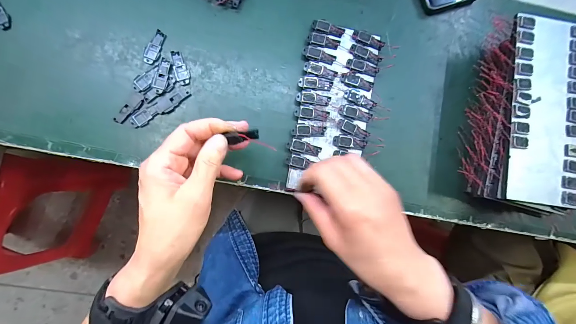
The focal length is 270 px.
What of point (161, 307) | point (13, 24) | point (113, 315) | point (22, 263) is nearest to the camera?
point (113, 315)

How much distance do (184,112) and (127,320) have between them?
0.669ft

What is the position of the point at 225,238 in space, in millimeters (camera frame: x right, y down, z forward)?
(-101, 123, 431)

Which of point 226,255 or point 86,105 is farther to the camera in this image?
point 226,255

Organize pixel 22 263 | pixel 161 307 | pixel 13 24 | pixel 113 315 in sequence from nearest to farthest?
pixel 113 315
pixel 161 307
pixel 13 24
pixel 22 263

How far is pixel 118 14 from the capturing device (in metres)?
0.301

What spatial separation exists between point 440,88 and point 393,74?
0.210 feet

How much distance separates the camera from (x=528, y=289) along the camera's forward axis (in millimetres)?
513

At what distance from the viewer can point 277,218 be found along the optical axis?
45.3cm

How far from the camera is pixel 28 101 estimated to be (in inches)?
11.40

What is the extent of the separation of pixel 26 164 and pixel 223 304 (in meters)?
0.606

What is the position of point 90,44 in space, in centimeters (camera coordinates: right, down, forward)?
(-22.1, -13.1, 29.8)

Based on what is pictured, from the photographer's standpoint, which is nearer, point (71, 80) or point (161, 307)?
point (161, 307)

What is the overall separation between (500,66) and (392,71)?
4.82 inches

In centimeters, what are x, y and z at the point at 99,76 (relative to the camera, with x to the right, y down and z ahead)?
(-20.9, -9.5, 29.7)

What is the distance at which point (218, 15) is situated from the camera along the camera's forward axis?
0.315 m

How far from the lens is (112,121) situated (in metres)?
0.295

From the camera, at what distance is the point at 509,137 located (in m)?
0.276

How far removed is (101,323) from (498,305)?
36.1cm

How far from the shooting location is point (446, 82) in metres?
0.333

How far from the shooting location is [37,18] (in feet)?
0.963

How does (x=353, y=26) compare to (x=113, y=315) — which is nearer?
(x=113, y=315)

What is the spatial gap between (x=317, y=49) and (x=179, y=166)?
8.03 inches
